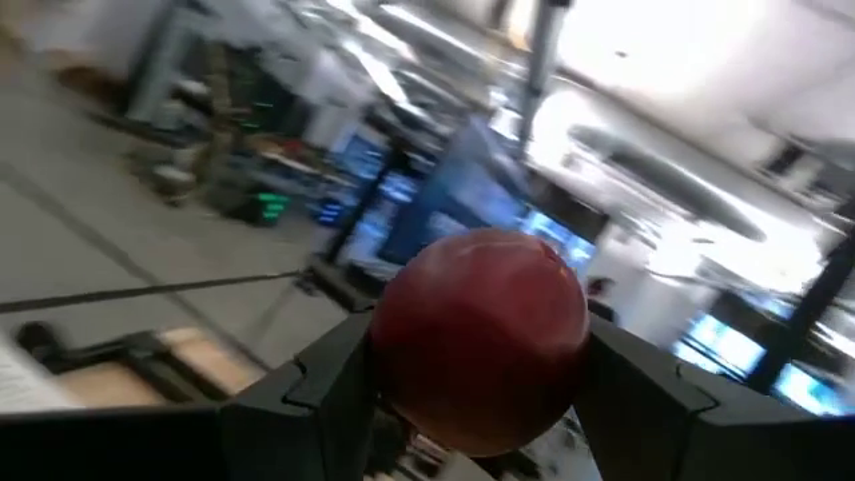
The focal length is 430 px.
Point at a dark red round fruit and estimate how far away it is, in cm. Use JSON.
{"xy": [478, 332], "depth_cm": 8.0}
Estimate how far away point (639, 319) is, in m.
4.779
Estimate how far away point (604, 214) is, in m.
4.894
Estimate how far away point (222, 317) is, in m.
2.668
